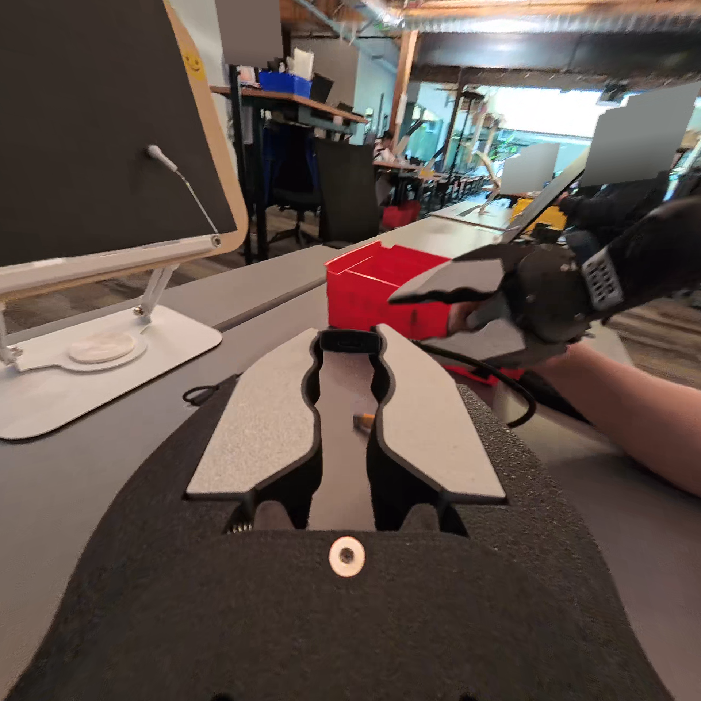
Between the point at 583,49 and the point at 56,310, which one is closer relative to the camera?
the point at 56,310

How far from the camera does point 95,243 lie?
24.1 centimetres

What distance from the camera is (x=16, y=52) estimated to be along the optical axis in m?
0.204

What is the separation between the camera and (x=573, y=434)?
34.8 centimetres

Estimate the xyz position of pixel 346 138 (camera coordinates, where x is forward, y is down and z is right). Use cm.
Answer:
(318.2, -229.3, -4.5)

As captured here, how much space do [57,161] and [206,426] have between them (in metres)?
0.283

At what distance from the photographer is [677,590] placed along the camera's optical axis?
0.223 m

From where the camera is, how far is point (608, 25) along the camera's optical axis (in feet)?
12.556

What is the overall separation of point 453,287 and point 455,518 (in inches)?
7.31

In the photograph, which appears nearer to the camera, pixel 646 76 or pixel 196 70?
pixel 196 70

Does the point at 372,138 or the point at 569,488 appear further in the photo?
the point at 372,138

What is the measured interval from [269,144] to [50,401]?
10.239 ft

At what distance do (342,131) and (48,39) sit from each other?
2880mm

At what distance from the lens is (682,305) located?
3.277m

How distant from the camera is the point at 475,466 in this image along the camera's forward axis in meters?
0.069

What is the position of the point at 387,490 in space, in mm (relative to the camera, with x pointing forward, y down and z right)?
(73, 35, 9)

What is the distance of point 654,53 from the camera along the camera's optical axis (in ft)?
13.194
